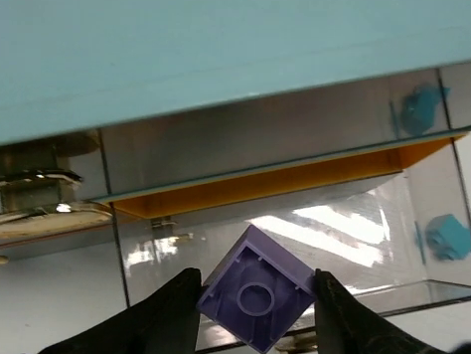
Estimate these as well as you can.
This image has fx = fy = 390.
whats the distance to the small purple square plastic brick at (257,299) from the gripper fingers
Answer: 15 millimeters.
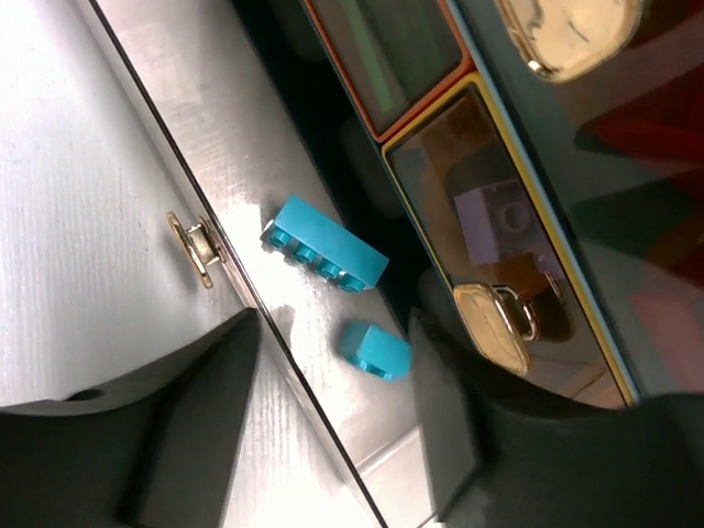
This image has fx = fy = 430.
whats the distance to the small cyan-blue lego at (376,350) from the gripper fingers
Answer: 106 millimeters.
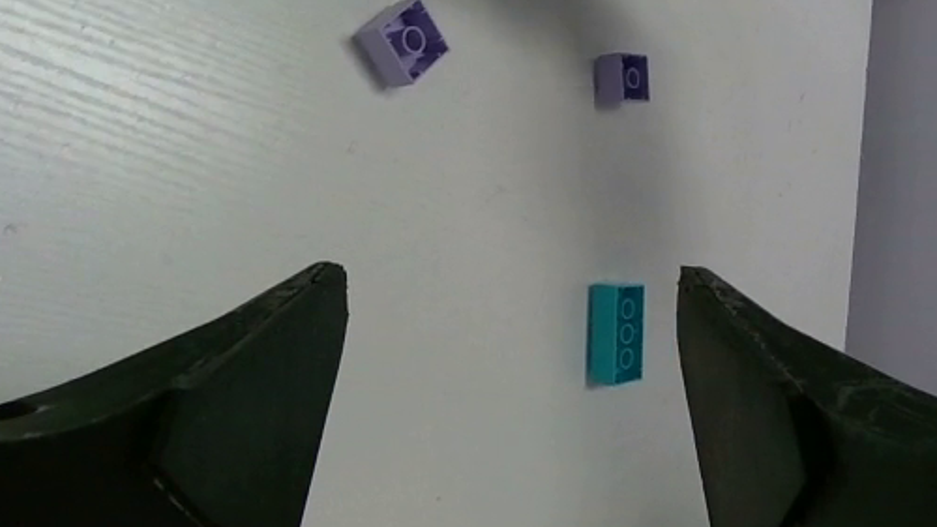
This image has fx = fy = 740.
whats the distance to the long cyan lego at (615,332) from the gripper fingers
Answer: 335 millimeters.
